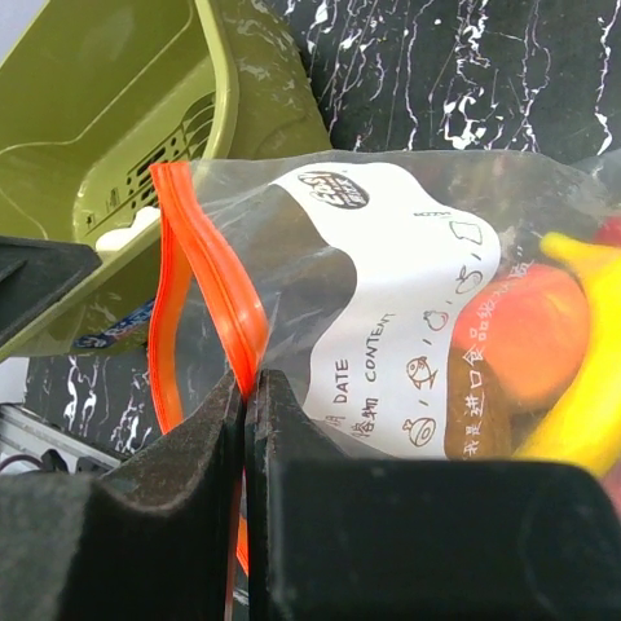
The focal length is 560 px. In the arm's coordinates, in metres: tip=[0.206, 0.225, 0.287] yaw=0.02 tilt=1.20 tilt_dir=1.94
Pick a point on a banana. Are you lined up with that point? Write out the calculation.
Banana: pixel (593, 423)
Spot straight below the gripper: (542, 402)
Error right in the picture ≈ 0.048 m
Error up in the picture ≈ -0.013 m
Picture right, in the arm's axes = (cos(yaw), sin(yaw)) = (cos(0.02), sin(0.02)) = (1.000, 0.020)
Picture up, in the arm's axes = (-sin(yaw), cos(yaw)) = (-0.020, 1.000)
Move = error right × picture right + error up × picture up = 0.048 × (1.000, 0.020) + (-0.013) × (-0.020, 1.000) = (0.048, -0.012) m
New position = tip + move = (0.206, 0.225) + (0.048, -0.012) = (0.254, 0.213) m
Length of the move = √(0.048² + (-0.012)²) = 0.049 m
Lined up (within 0.02 m)? 0.049 ≥ 0.02, so no
